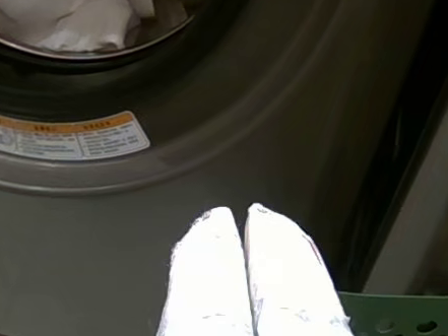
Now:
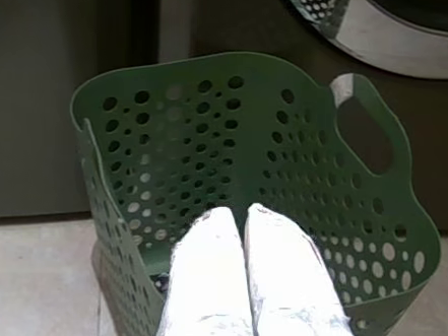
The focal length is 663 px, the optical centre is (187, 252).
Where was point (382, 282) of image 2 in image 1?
out of view
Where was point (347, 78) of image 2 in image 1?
out of view
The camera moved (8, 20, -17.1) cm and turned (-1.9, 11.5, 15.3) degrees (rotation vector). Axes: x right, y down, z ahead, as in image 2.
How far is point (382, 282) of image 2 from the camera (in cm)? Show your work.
Same point in image 1: out of view, so can't triangulate
Estimated depth ≈ 70.3 cm
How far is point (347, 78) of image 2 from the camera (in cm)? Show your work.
Same point in image 1: out of view, so can't triangulate
Estimated depth ≈ 68.2 cm
